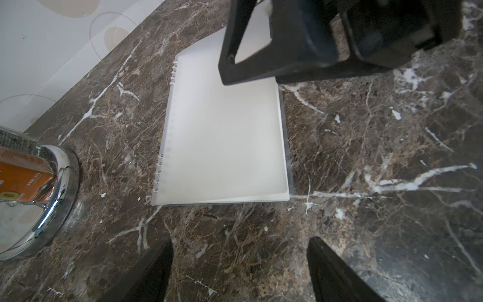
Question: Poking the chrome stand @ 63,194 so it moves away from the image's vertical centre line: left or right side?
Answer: Right

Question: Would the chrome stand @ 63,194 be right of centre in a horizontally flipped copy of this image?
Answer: Yes

